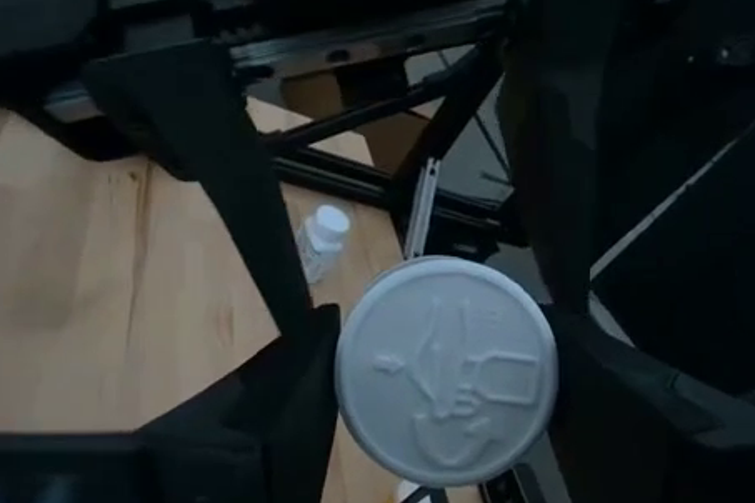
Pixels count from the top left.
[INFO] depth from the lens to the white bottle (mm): 570
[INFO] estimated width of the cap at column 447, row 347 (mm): 37
